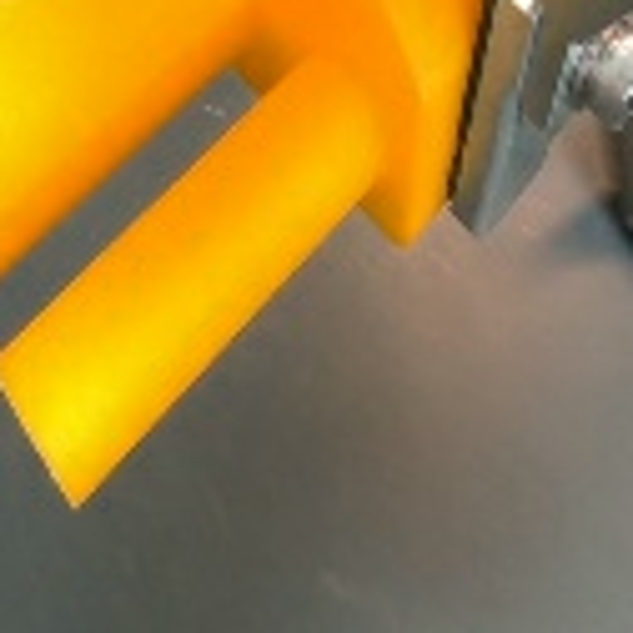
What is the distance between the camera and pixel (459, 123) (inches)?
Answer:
5.0 inches
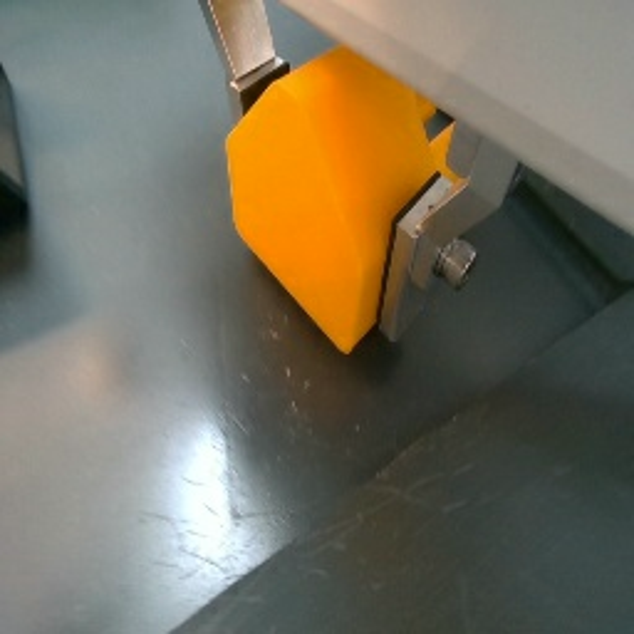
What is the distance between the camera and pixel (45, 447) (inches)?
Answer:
4.8 inches
